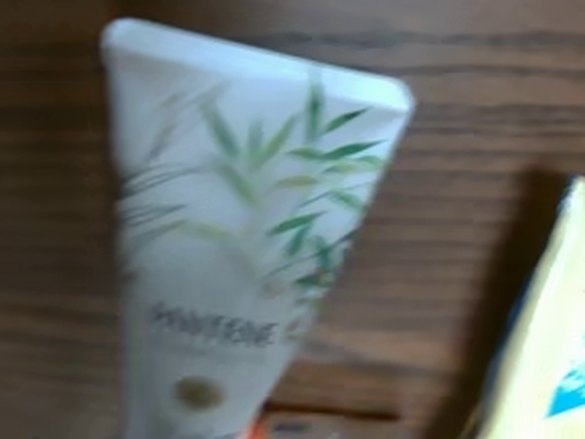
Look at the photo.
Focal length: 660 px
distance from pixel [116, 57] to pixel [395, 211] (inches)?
About 3.5 inches, straight-line.
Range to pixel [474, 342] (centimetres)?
21.7 centimetres.
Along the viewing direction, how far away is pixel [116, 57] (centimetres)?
16.5 centimetres or so.
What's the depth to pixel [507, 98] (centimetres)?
Its depth is about 19.2 centimetres.
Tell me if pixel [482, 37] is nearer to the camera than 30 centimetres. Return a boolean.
True
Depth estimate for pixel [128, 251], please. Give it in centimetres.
It's 16.6 centimetres away.
